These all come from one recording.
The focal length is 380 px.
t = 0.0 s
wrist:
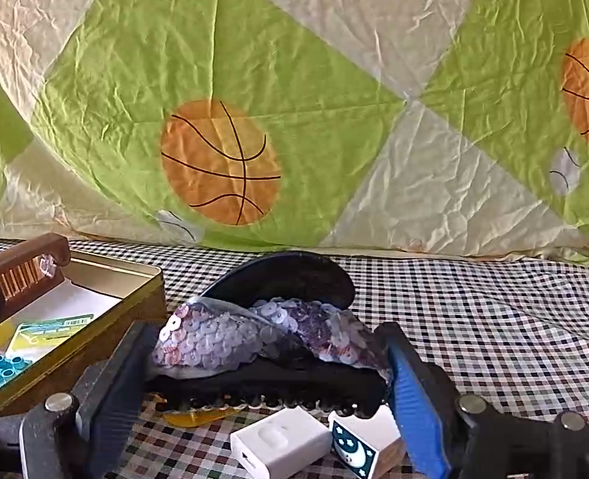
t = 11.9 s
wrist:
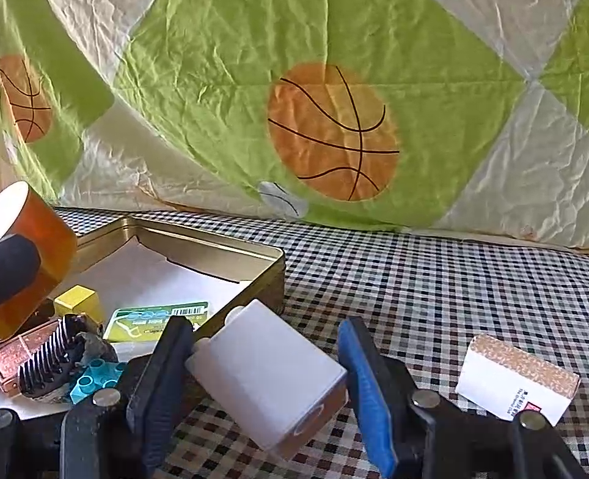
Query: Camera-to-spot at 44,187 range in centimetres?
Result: 52.9cm.
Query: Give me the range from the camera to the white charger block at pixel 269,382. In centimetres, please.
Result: 9.5cm.
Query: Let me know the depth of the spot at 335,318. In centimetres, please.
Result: 30.6cm.
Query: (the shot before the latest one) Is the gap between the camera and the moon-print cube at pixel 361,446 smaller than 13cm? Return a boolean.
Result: False
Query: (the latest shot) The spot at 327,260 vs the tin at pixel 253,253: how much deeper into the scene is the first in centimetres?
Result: 8.3cm.
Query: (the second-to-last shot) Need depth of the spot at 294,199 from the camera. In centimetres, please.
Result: 46.0cm.
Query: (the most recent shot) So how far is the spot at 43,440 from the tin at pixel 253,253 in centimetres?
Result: 26.4cm.
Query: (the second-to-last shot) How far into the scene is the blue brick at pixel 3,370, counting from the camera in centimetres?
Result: 17.2cm.
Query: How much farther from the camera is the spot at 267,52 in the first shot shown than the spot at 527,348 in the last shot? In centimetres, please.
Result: 15.8cm.
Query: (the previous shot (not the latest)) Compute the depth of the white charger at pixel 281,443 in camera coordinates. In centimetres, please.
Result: 18.3cm.
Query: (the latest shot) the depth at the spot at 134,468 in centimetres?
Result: 6.2cm.
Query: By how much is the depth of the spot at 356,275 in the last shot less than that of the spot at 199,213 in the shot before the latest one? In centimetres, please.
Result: 9.7cm.
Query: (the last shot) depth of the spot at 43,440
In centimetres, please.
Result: 6.0cm.
